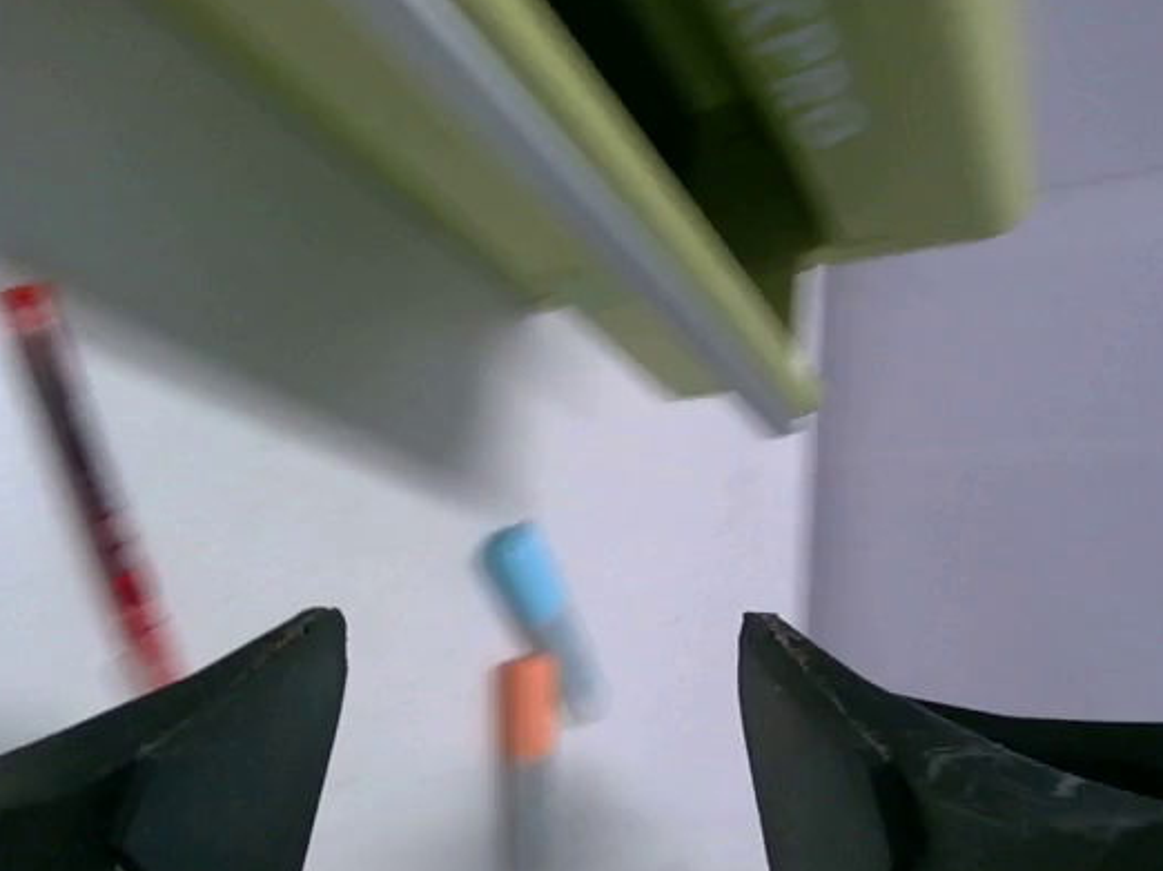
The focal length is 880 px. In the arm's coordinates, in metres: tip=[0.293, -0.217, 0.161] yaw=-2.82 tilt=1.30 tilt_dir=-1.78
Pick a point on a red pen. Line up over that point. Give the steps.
Red pen: at (85, 491)
Going straight down, the gripper lands at: (41, 624)
Error right in the picture ≈ 0.008 m
Error up in the picture ≈ 0.035 m
Picture right, in the arm's axes = (cos(yaw), sin(yaw)) = (cos(-2.82), sin(-2.82)) = (-0.949, -0.316)
Picture up, in the arm's axes = (-sin(yaw), cos(yaw)) = (0.316, -0.949)
Move = error right * picture right + error up * picture up = 0.008 * (-0.949, -0.316) + 0.035 * (0.316, -0.949) = (0.003, -0.036) m
Target = tip + move = (0.293, -0.217) + (0.003, -0.036) = (0.296, -0.253) m
Distance to move = sqrt(0.003^2 + (-0.036)^2) = 0.036 m
Lined up before moving (within 0.02 m)? 0.036 >= 0.02, so no
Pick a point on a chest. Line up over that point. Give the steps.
Chest: at (854, 123)
Going straight down, the gripper lands at: (41, 624)
Error right in the picture ≈ 0.127 m
Error up in the picture ≈ 0.148 m
Picture right, in the arm's axes = (cos(yaw), sin(yaw)) = (cos(-2.82), sin(-2.82)) = (-0.949, -0.316)
Picture up, in the arm's axes = (-sin(yaw), cos(yaw)) = (0.316, -0.949)
Move = error right * picture right + error up * picture up = 0.127 * (-0.949, -0.316) + 0.148 * (0.316, -0.949) = (-0.074, -0.181) m
Target = tip + move = (0.293, -0.217) + (-0.074, -0.181) = (0.219, -0.398) m
Distance to move = sqrt((-0.074)^2 + (-0.181)^2) = 0.196 m
Lined up before moving (within 0.02 m)? 0.196 >= 0.02, so no
